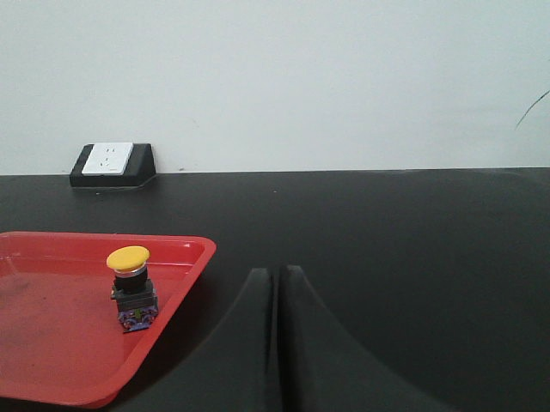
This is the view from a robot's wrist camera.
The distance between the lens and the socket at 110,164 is 87 centimeters.
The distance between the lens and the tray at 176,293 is 42 centimeters.
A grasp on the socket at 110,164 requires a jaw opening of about 9 centimeters.
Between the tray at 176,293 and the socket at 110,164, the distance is 53 centimeters.
